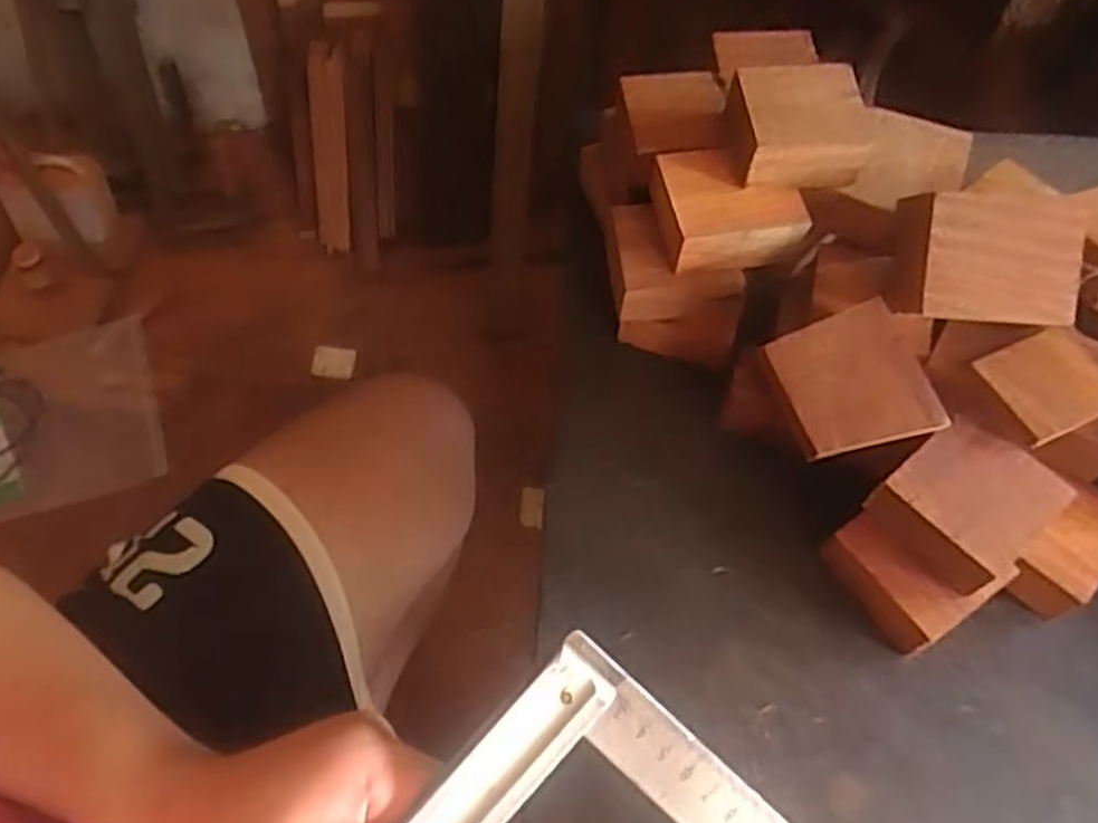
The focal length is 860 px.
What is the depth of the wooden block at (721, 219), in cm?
41.8
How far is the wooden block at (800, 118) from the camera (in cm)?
40.9
